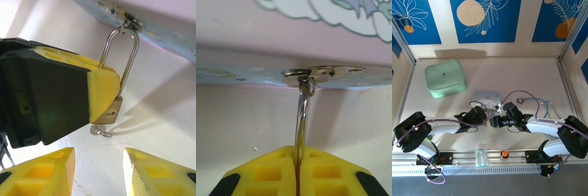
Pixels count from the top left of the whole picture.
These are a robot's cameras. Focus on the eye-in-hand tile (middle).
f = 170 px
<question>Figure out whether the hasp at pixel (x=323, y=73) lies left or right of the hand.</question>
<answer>Right.</answer>
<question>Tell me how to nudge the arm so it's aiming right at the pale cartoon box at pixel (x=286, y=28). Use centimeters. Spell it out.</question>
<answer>Zero centimetres left / seven centimetres up.</answer>
